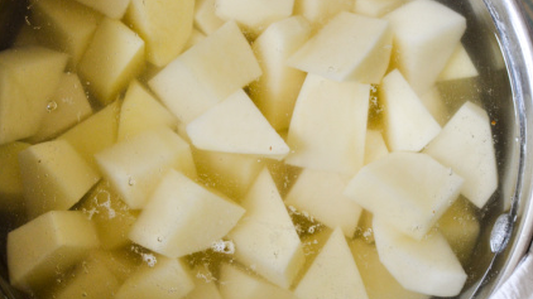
[request] From this vantage point, how far off is the raw potato chunk @ (268, 235)?
Options: 25 centimeters | 56 centimeters | 38 centimeters
[reply] 38 centimeters
[request] how long the raw potato chunk @ (268, 235) in real life
Options: 4 centimeters | 2 centimeters | 1 centimeter
[reply] 4 centimeters
[request] What's the actual width across the raw potato chunk @ (268, 235)? Roughly is fine.
[reply] 2 centimeters
